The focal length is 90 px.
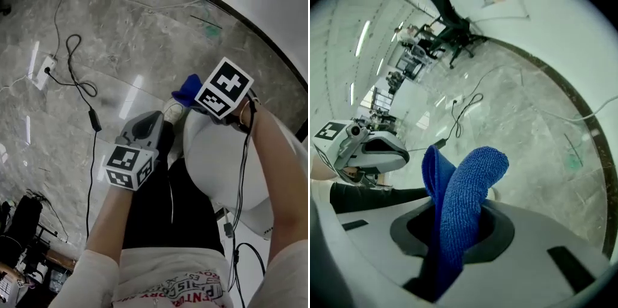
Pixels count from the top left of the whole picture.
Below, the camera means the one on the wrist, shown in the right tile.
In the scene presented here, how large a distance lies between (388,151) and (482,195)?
145mm

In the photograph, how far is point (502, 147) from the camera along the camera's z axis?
50.9 centimetres

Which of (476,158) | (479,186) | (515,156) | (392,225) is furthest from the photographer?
(515,156)

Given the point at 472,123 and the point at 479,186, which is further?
the point at 472,123

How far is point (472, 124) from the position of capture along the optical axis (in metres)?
0.680

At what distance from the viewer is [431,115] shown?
3.884 ft

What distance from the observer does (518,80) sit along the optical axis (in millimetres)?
489

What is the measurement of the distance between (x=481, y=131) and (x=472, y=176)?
58.0 cm

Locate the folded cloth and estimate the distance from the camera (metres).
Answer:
(463,193), 0.067 metres

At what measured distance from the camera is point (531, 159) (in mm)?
404

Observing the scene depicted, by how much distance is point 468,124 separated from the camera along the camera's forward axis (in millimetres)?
707

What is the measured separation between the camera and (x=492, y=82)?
2.062 ft

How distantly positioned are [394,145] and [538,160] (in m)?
0.538

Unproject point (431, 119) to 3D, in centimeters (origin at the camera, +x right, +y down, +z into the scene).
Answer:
(-44.5, -48.7, 115.1)

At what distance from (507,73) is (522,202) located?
878mm

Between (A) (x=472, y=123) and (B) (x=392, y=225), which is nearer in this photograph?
(B) (x=392, y=225)

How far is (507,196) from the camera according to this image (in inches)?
17.08

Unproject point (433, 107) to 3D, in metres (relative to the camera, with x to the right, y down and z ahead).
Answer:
(-0.449, -0.696, 1.209)
